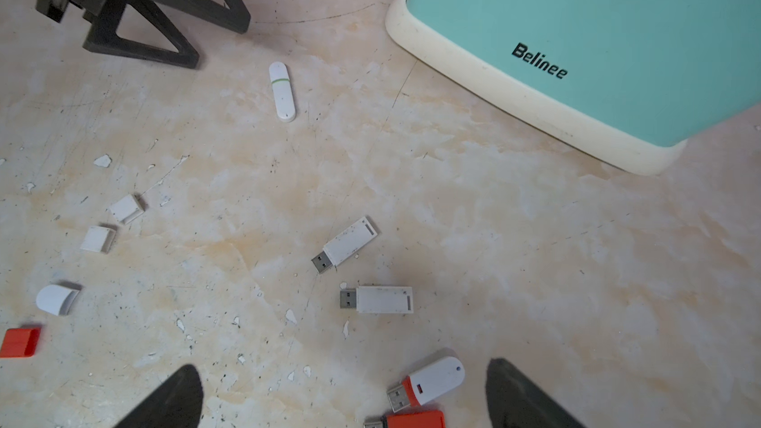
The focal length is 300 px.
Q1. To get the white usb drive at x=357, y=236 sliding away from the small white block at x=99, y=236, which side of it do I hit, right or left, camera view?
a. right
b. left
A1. b

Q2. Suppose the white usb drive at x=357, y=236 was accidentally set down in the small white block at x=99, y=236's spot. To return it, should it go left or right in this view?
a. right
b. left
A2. a

